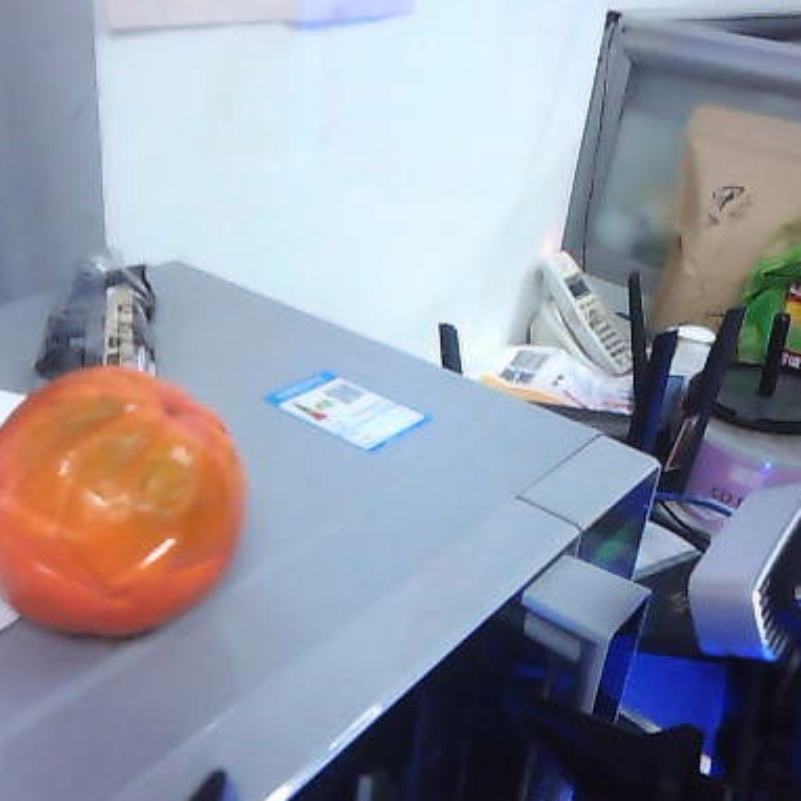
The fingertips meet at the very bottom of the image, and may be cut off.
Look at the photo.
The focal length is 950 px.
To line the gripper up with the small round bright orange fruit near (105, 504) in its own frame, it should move 67 millimeters left and 64 millimeters down.
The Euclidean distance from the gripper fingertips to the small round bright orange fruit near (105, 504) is 168 millimeters.
